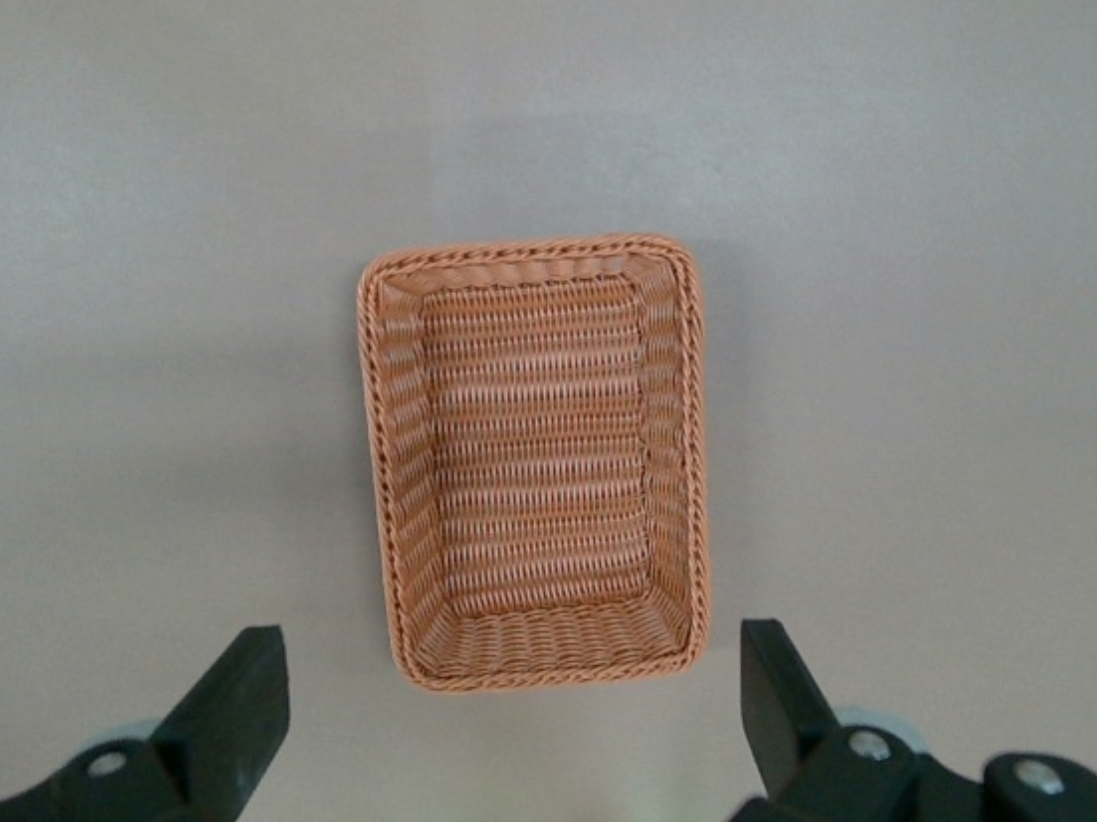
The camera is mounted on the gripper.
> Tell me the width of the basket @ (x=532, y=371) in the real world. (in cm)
24.1cm
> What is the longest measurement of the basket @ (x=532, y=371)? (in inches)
13.4in
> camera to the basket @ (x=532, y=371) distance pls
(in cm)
61.6cm
